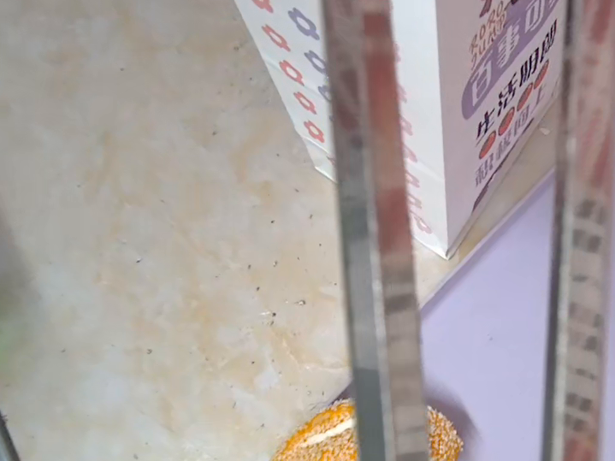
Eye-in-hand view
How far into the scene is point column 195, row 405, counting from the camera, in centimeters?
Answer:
38.2
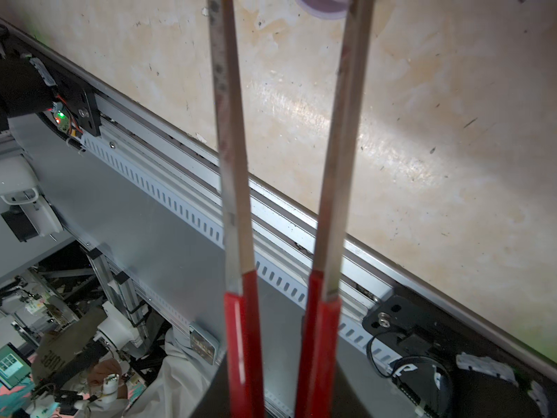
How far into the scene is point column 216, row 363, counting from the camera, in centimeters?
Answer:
56.0
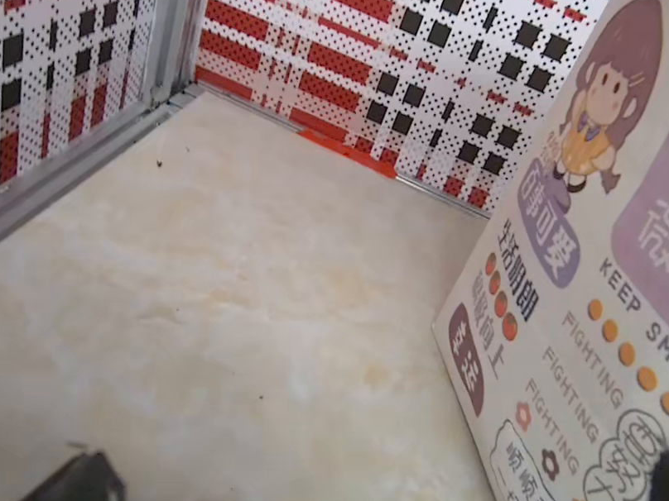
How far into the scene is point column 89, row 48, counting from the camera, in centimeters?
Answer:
47.9
